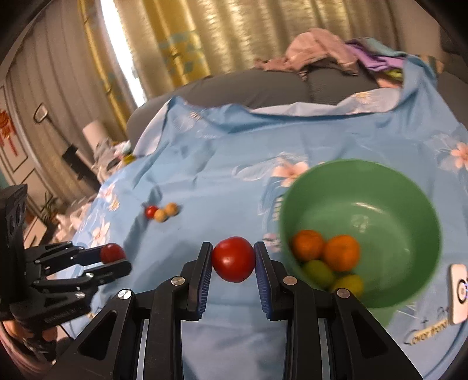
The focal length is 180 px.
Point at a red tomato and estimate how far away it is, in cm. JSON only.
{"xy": [233, 257], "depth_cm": 10.2}
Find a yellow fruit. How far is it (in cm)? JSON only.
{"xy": [353, 283], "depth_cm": 14.3}
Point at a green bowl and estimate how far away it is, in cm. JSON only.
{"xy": [366, 201], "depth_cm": 22.0}
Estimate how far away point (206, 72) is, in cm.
86.7
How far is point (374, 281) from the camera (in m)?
0.15
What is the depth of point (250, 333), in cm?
14.6
